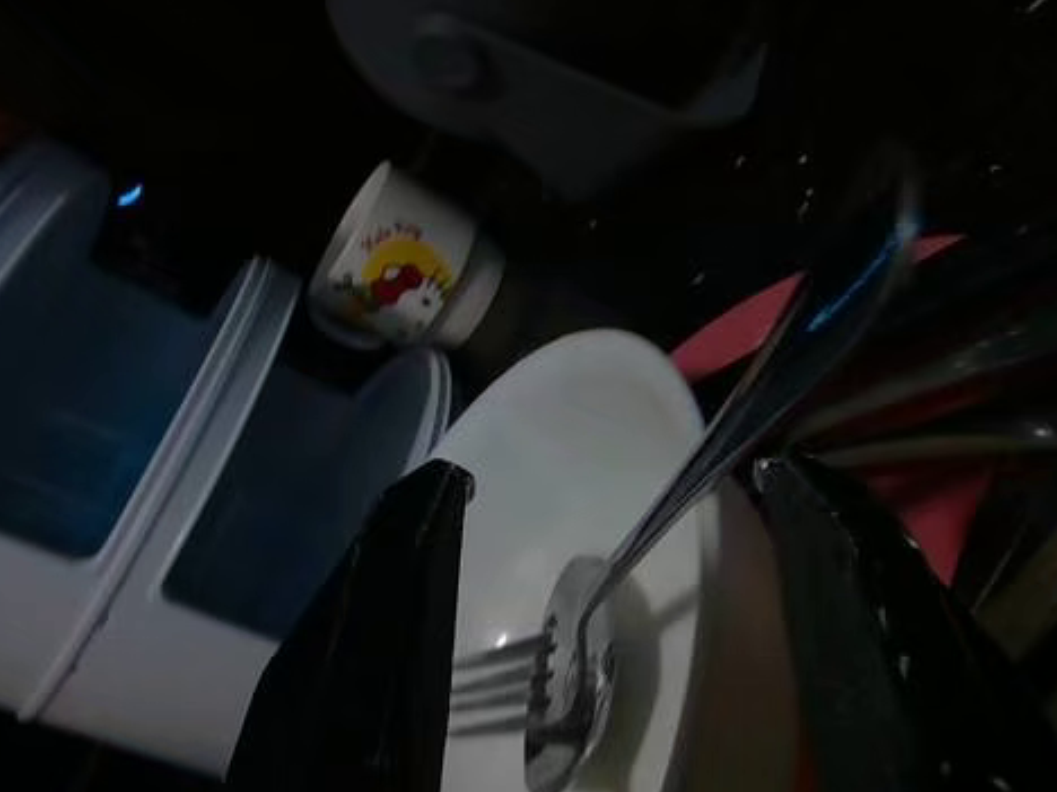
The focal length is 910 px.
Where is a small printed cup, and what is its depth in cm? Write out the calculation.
Location: (409, 276)
Edges: (334, 233), (476, 326)
Size in the image = √((476 − 334)² + (326 − 233)²) = 170 px
Physical size ≈ 8.6 cm
Distance from the camera = focal length × physical size ÷ size in the image = 910 × 8.6 ÷ 170 = 46.0 cm
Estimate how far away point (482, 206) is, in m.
0.513
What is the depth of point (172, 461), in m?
0.360
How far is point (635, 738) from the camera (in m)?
0.186
